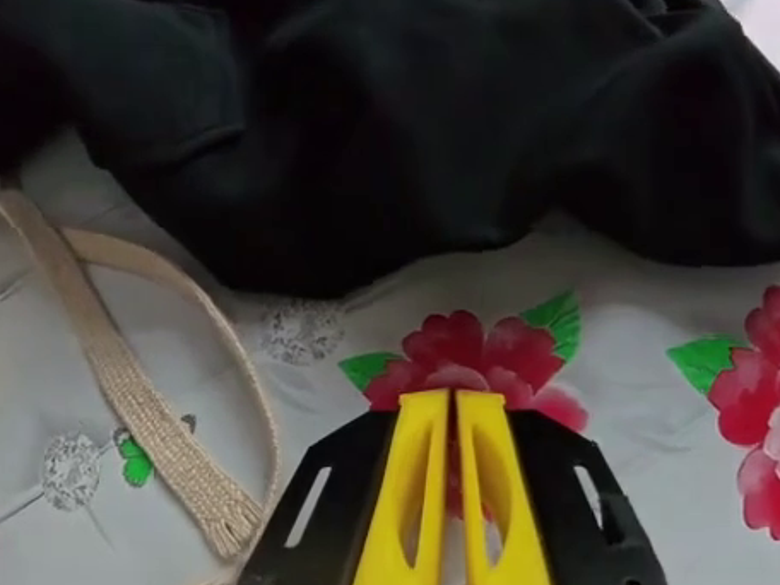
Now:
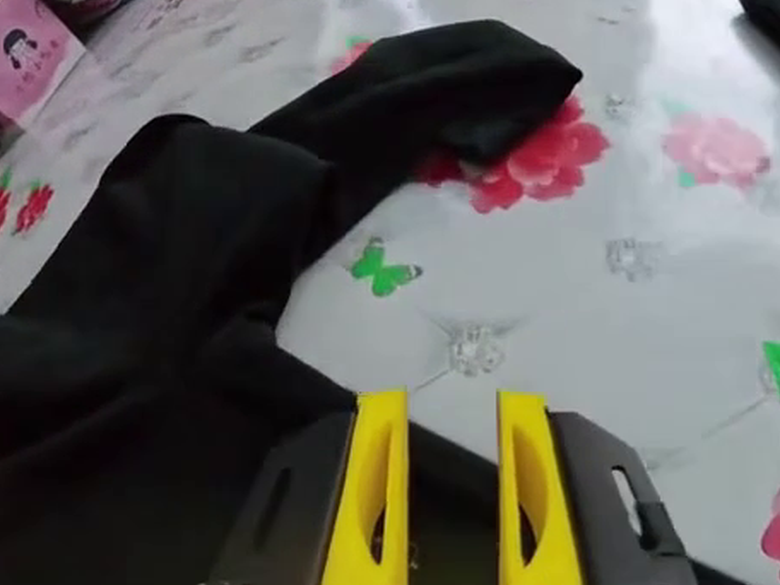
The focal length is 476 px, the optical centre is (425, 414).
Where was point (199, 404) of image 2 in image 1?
[204, 19]
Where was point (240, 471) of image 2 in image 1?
[261, 67]
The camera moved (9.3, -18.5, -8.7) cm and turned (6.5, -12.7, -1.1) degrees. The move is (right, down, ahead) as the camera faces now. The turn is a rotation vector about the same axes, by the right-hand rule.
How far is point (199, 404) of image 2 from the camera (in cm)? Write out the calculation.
Match in image 1: (204, 19)
Lens distortion: too large to triangulate
Estimated depth ≈ 32.2 cm
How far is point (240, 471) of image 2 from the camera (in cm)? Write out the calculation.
Match in image 1: (261, 67)
Lens distortion: too large to triangulate
Estimated depth ≈ 30.7 cm
